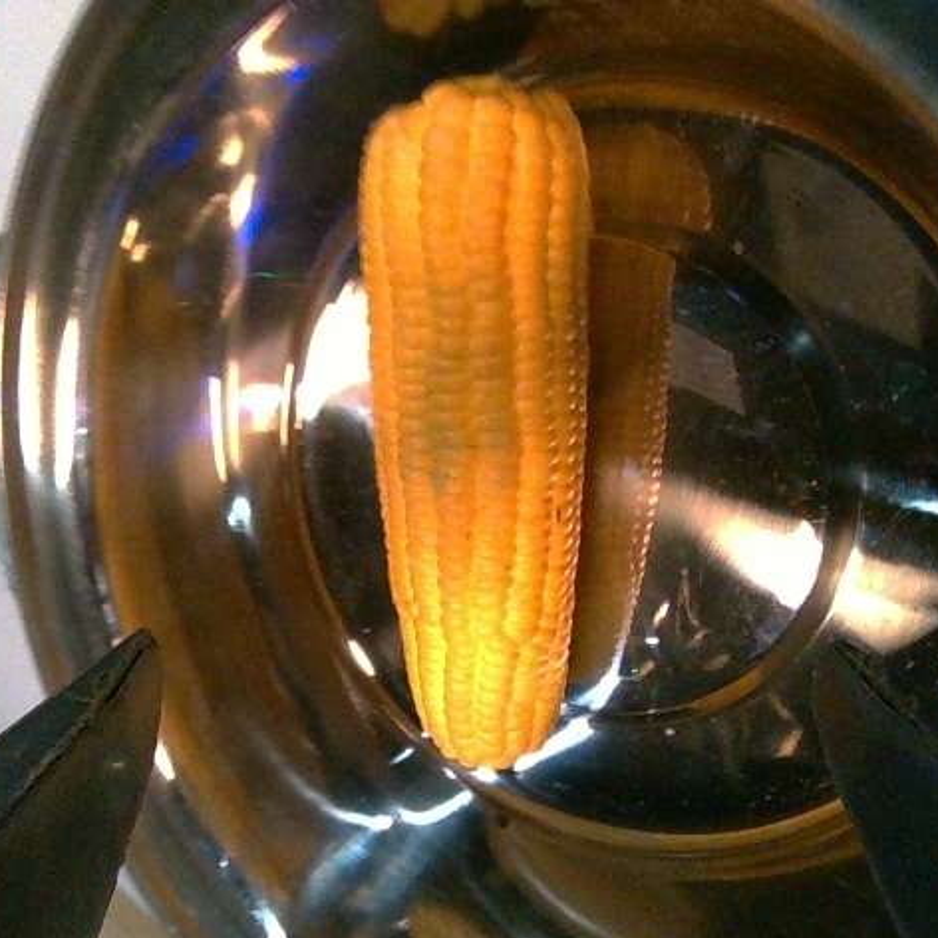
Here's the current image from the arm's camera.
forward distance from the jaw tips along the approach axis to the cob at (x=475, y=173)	7.0 centimetres
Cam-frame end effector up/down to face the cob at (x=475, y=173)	up
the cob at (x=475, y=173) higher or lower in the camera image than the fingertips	higher
